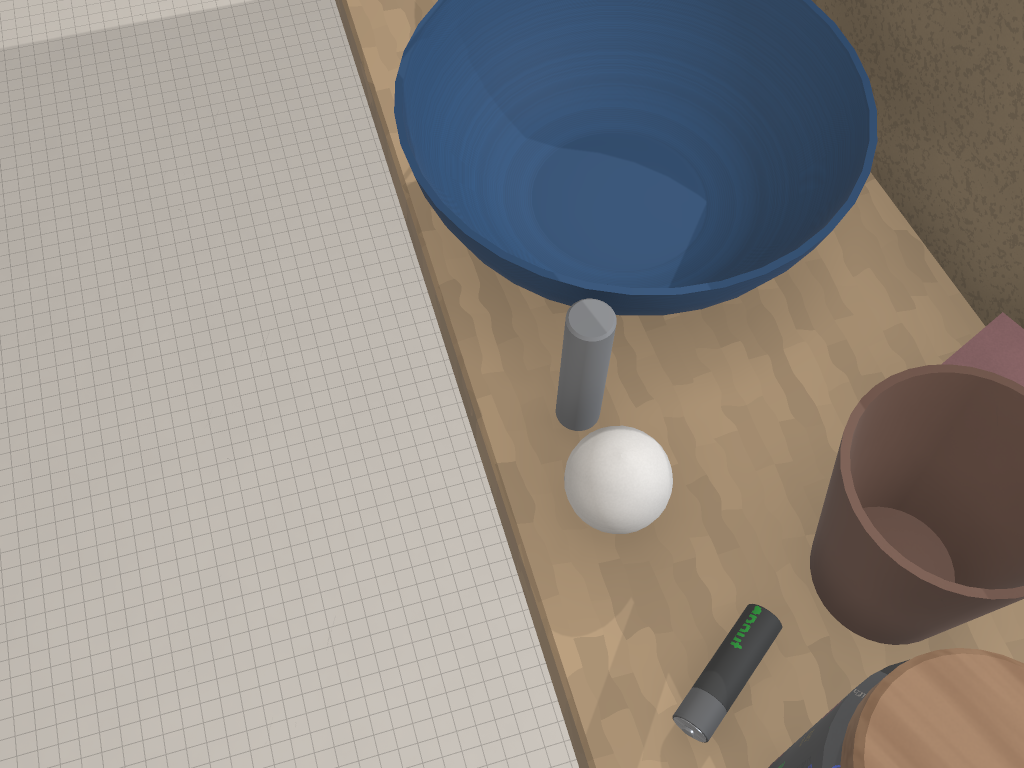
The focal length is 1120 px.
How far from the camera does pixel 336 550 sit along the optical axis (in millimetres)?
1164

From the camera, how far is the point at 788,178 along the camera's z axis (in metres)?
0.48

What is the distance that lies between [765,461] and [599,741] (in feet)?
0.42

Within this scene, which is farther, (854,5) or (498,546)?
(498,546)

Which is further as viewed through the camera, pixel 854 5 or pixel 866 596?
pixel 854 5

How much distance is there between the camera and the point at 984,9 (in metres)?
0.41

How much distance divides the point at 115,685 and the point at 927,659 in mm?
978

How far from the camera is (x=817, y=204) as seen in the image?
1.487 ft

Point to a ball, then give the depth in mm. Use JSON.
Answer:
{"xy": [618, 479], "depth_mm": 392}

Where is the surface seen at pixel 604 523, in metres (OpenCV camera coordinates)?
(0.033, 0.050, 0.400)

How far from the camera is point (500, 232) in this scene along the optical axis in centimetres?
47.6

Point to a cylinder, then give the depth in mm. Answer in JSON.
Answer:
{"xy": [584, 363], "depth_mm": 397}

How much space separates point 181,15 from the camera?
154.6cm

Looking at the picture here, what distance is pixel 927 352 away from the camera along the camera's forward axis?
0.47 meters

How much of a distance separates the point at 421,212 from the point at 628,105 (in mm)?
111

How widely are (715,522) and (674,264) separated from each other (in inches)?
4.60

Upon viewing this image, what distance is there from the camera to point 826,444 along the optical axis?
0.44 meters

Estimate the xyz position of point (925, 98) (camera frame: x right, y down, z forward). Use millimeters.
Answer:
(169, -117, 458)

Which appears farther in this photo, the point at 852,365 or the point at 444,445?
the point at 444,445
